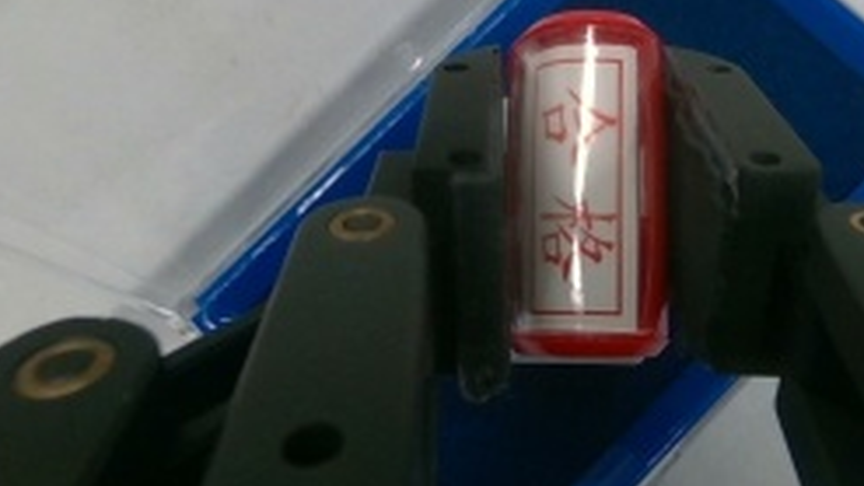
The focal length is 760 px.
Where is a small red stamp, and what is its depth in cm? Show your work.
Pixel: (582, 194)
Edges: (587, 12), (587, 361)
Apparent size = 361 - 12 = 349 px
True size ~ 4.8 cm
Distance = focal length * true size / apparent size = 760 * 4.8 / 349 = 10.5 cm
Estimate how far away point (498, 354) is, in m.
0.091
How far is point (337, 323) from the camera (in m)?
0.066
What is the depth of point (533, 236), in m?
0.103
